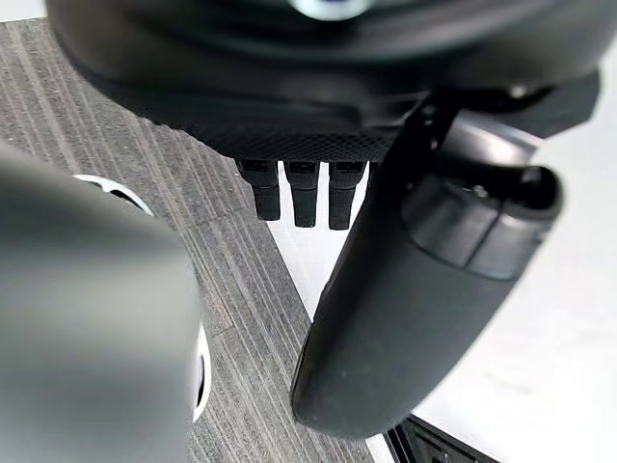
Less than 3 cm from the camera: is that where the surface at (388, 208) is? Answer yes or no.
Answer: No
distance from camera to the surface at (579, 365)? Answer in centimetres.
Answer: 18.7
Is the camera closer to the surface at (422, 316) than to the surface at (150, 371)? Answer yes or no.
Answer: Yes
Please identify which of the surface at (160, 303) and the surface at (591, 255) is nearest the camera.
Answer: surface at (160, 303)
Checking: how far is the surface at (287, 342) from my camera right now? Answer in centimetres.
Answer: 60.8
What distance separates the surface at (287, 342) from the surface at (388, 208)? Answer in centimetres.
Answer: 60.9
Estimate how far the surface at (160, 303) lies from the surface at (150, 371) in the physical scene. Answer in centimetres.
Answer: 2.1
